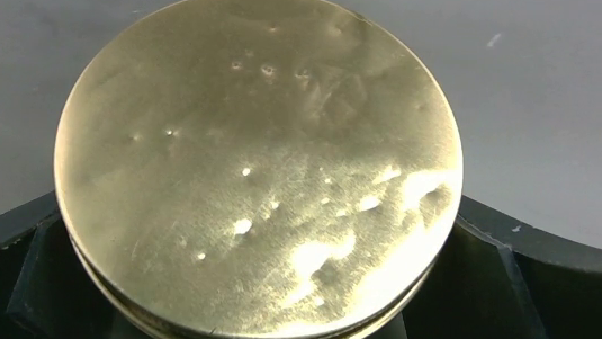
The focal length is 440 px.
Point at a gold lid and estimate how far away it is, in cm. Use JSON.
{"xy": [259, 159], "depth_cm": 8.4}
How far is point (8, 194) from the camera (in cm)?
14.7
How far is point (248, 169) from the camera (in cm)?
8.3
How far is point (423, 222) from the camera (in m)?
0.078
